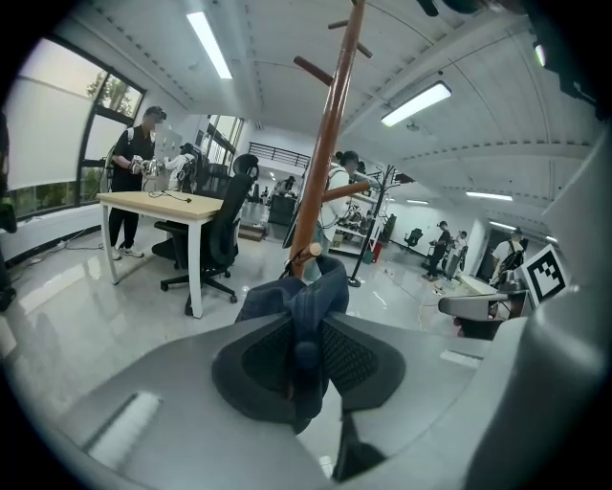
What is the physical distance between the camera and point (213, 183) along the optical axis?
1.521 metres

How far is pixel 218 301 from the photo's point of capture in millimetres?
1044

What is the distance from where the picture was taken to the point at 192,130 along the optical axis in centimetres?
266.6

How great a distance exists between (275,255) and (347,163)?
1.684 metres

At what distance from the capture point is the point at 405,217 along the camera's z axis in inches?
212.15

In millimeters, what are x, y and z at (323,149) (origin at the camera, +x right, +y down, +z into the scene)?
(30, -143, 198)

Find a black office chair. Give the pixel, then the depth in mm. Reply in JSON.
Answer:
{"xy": [225, 230], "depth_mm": 906}

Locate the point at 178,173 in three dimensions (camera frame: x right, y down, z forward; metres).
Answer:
(-2.084, -1.148, 1.805)

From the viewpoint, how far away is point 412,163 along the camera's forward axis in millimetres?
2993

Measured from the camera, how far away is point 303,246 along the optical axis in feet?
0.776

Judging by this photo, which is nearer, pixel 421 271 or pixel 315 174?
pixel 315 174

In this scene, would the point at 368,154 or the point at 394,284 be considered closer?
the point at 394,284

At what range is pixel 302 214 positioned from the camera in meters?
0.226

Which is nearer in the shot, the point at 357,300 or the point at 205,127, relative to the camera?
the point at 357,300

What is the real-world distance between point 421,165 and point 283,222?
3824mm

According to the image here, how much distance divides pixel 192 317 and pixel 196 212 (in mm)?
737

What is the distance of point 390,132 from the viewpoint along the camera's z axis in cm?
225.7

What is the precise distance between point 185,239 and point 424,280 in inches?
171.06
